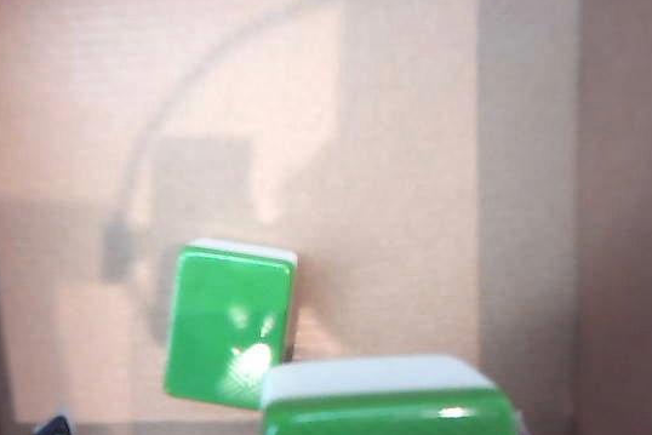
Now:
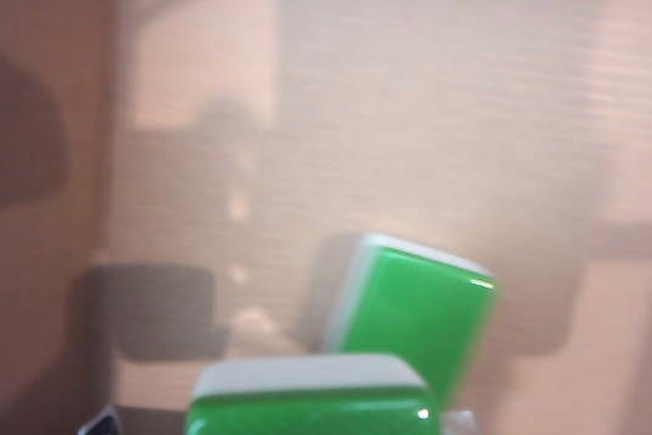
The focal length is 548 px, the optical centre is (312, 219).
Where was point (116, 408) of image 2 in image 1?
[28, 421]
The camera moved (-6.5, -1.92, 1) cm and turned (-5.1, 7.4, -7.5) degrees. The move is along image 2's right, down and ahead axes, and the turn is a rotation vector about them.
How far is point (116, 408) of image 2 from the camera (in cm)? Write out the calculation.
In image 1: (28, 421)
Lens distortion: small
Without the rotation = (28, 421) rotated by (5.1, -7.4, 7.5) degrees = (-82, 336)
Parallax in x = -82 - 116 = -198 px
Pixels from centre = -82 - 312 = -394 px
Depth = (focal length * move right - pixels from centre * move ahead) / parallax = (548 * (-6.5) - (-394) * 1) / (-198) = (-3562 - (-394)) / (-198) = -3168 / (-198) = 16.0 cm
